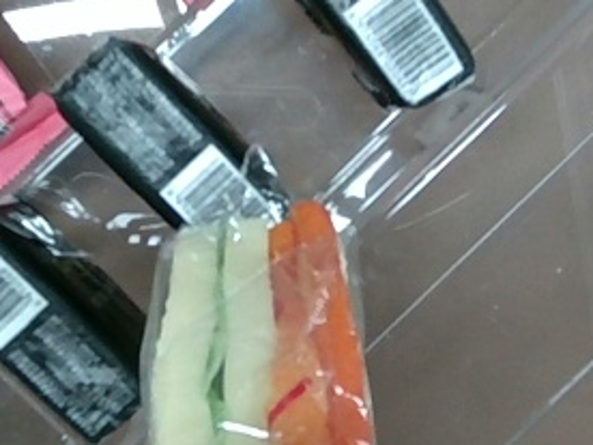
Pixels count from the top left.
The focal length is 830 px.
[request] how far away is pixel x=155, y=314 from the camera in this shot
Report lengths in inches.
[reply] ~7.7 inches
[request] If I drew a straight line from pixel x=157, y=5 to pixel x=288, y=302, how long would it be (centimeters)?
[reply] ~20.3 centimeters
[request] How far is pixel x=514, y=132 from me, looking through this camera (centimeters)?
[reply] ~37.2 centimeters
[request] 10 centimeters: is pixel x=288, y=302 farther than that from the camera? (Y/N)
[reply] Y
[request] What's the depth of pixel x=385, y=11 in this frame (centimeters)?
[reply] ~22.2 centimeters
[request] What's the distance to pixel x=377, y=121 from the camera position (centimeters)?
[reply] ~36.1 centimeters
